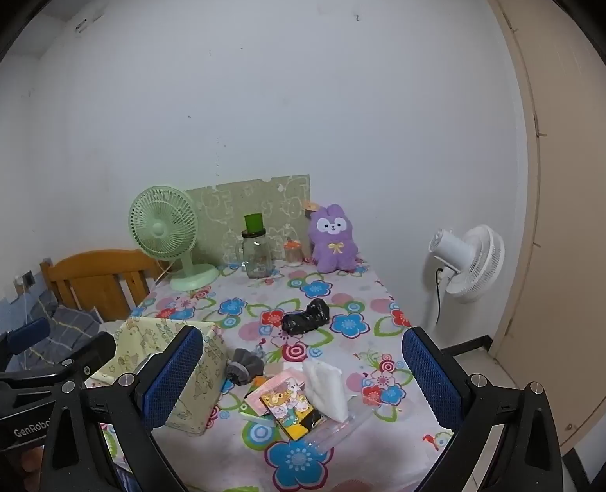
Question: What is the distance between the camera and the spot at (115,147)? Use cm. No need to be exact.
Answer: 65 cm

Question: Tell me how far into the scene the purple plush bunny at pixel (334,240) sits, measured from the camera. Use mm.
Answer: 690 mm

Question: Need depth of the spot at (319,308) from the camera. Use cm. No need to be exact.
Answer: 46 cm

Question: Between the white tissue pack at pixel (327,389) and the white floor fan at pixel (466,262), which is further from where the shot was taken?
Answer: the white floor fan

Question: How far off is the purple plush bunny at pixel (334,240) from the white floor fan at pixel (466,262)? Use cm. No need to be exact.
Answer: 45 cm

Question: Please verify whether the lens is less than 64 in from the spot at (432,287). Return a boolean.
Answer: true

